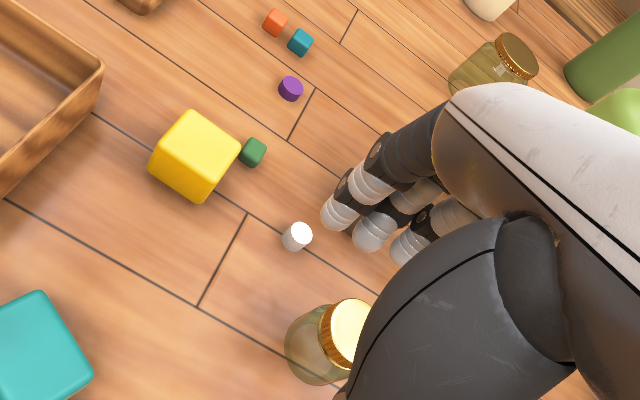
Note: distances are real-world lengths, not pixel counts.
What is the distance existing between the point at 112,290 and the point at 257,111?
0.834 ft

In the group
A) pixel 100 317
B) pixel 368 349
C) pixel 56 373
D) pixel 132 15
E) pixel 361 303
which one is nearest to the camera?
pixel 368 349

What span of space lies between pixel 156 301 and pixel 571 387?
524 millimetres

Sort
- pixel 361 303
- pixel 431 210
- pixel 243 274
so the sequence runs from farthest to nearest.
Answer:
1. pixel 243 274
2. pixel 361 303
3. pixel 431 210

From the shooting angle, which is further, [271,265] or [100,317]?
[271,265]

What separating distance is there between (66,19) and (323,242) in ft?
1.097

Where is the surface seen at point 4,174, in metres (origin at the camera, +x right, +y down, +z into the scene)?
(-0.218, -0.018, 0.327)

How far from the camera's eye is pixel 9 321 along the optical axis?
0.296 metres

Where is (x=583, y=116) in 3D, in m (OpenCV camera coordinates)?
(0.064, -0.020, 0.115)

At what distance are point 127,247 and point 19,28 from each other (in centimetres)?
19.9

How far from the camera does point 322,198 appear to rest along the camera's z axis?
20.68 inches

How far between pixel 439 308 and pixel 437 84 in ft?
2.352

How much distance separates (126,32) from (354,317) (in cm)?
36.7

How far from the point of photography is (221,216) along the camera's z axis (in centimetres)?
44.8

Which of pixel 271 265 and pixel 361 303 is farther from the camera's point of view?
pixel 271 265

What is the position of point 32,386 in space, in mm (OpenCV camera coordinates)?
(-174, 113, 287)

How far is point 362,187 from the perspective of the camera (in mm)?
241

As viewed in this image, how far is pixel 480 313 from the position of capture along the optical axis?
0.319 feet

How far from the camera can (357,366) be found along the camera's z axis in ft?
0.403

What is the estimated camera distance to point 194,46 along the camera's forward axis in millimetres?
529

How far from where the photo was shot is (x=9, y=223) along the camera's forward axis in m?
0.352

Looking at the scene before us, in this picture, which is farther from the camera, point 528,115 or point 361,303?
point 361,303

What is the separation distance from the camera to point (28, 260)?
34.7cm
